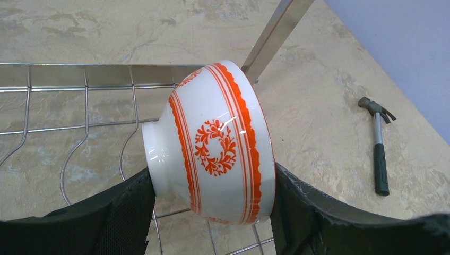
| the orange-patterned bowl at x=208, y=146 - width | 6 cm |
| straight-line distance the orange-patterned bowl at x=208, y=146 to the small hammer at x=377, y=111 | 38 cm |
